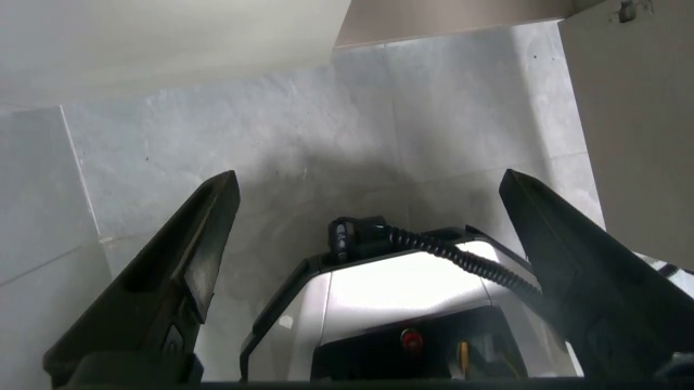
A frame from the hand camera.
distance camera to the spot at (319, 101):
0.64 m
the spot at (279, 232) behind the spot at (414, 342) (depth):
0.21 m
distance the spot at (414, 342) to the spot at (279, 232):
0.33 m
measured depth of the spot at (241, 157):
0.64 m
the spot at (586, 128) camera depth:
0.59 m
